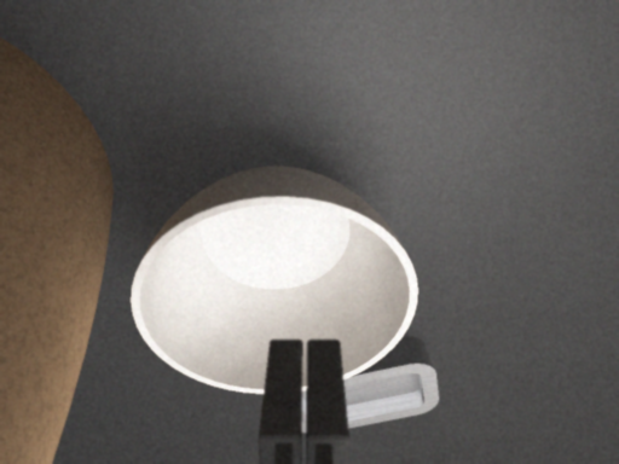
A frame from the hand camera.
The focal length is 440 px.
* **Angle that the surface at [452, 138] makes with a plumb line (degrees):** 90
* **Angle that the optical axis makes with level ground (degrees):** 52
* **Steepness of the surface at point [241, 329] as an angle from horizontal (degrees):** 68
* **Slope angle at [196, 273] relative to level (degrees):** 63
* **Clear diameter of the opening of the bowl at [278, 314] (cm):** 8.8
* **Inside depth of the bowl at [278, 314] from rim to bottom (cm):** 4.1
